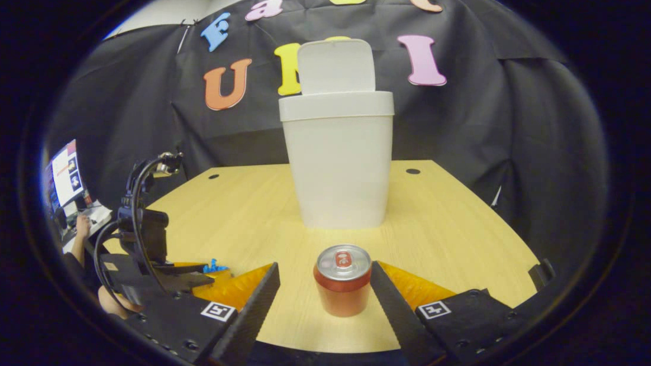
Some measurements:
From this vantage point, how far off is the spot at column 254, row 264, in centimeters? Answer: I'd say 29.7 cm.
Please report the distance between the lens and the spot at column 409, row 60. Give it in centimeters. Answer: The spot at column 409, row 60 sits about 55.9 cm away.
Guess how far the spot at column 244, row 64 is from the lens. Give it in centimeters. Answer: It's roughly 68.9 cm from the lens.
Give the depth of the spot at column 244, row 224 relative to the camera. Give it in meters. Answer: Its depth is about 0.423 m.
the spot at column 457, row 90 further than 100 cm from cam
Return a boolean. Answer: false
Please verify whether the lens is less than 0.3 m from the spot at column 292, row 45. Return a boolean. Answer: false
